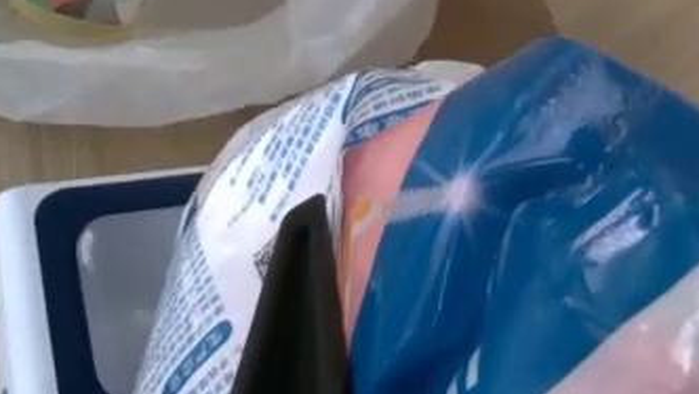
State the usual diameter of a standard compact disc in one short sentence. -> A standard compact disc is 12 centimetres across.
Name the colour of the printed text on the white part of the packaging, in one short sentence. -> The printed text is blue.
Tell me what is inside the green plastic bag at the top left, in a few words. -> The bag is whitish, not green; contents unclear.
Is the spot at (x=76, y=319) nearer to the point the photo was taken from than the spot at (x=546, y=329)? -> nope
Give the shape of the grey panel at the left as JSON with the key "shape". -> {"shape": "rectangle with rounded corners"}
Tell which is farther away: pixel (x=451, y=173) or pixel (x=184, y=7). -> Pixel (x=184, y=7) is deeper.
